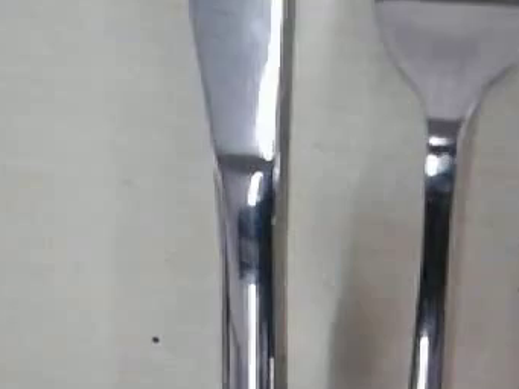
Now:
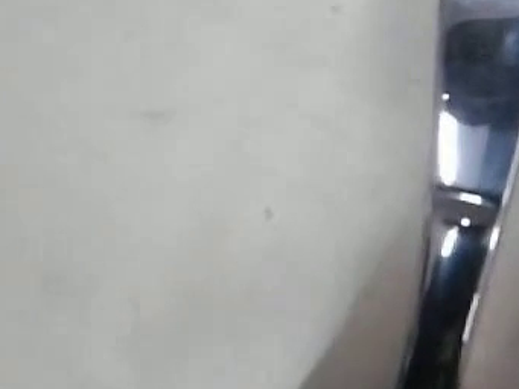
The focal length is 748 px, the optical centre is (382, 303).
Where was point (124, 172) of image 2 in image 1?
out of view
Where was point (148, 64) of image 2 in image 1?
out of view
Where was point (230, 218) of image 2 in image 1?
out of view
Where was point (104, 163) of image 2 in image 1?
out of view
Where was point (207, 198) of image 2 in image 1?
out of view
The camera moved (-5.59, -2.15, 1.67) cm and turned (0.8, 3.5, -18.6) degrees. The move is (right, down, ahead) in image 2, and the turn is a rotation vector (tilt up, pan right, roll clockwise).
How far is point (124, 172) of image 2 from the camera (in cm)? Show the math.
Match in image 1: out of view, so can't triangulate
Depth ≈ 11.9 cm
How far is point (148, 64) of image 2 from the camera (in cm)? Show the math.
Match in image 1: out of view, so can't triangulate
Depth ≈ 11.3 cm
